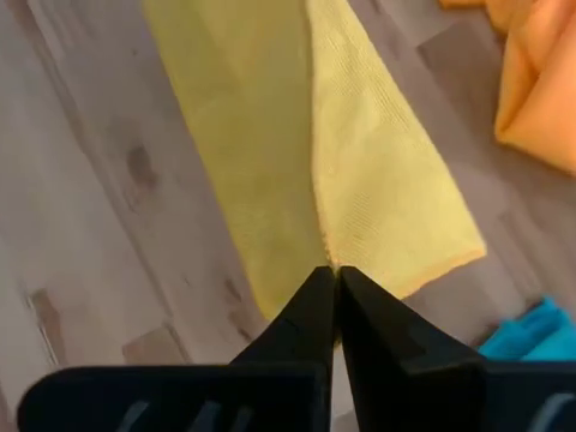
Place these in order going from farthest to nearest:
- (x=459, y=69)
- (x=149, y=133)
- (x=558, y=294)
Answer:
(x=149, y=133) > (x=459, y=69) > (x=558, y=294)

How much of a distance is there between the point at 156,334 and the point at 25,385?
99mm

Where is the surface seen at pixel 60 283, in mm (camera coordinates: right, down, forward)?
(-156, 47, 270)

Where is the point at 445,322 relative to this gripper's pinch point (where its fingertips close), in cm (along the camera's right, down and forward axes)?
(7.9, 4.4, 11.7)

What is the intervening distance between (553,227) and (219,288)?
0.678 feet

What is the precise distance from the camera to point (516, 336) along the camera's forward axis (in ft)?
0.700

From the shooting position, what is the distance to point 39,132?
11.39 inches

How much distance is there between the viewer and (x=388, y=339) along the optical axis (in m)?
0.065

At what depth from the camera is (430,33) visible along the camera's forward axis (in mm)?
251

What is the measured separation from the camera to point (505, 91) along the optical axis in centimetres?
22.2

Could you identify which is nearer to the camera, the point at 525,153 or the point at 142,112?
the point at 525,153

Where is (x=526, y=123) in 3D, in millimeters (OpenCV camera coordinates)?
(131, -51, 209)

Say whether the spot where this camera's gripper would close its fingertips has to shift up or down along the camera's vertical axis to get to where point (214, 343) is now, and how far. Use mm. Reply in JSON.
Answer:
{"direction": "down", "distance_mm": 62}

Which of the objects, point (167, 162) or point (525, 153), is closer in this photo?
point (525, 153)

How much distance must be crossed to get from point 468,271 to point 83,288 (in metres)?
0.250

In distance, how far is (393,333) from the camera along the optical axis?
6.7cm

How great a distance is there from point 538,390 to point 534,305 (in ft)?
0.732

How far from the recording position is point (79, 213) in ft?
0.902

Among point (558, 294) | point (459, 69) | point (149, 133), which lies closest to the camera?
point (558, 294)

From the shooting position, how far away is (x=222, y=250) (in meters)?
0.254

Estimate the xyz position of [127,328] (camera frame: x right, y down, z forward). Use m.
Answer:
(-0.105, 0.074, 0.258)

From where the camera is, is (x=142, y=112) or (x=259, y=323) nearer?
(x=259, y=323)

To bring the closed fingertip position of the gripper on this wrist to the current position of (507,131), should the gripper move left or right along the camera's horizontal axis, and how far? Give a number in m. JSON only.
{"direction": "right", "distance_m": 0.112}

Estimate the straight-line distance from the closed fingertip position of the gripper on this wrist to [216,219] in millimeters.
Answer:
162

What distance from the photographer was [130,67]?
0.931ft

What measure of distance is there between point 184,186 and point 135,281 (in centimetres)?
7.1

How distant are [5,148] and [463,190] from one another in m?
0.324
